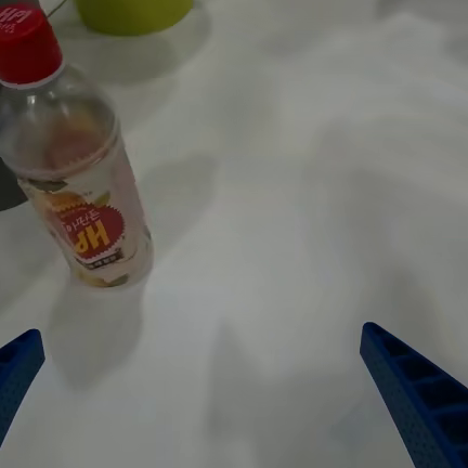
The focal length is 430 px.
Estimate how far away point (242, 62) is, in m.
0.492
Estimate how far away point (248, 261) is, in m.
0.349
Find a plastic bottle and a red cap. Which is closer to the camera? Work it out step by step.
Plastic bottle: at (72, 155), depth ≈ 21.7 cm
Red cap: at (21, 41), depth ≈ 17.9 cm
Comparison: 17.9 < 21.7
Closer to the camera: red cap
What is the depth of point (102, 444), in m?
0.278
